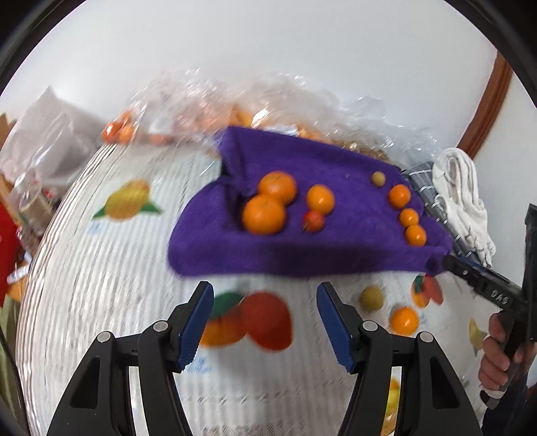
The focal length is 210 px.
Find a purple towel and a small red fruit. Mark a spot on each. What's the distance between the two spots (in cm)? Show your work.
Purple towel: at (362, 236), depth ≈ 23.7 cm
Small red fruit: at (314, 220), depth ≈ 20.9 cm
Offset in the image plane ≈ 7.2 cm
Depth offset = 23.7 - 20.9 = 2.8 cm
Distance = sqrt(offset in the image plane^2 + depth offset^2) = sqrt(7.2^2 + 2.8^2) = 7.7 cm
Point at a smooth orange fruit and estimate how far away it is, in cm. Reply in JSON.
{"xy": [319, 197], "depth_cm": 22.3}
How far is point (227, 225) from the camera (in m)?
0.16
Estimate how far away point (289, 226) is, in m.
0.22
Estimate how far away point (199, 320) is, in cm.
8.7
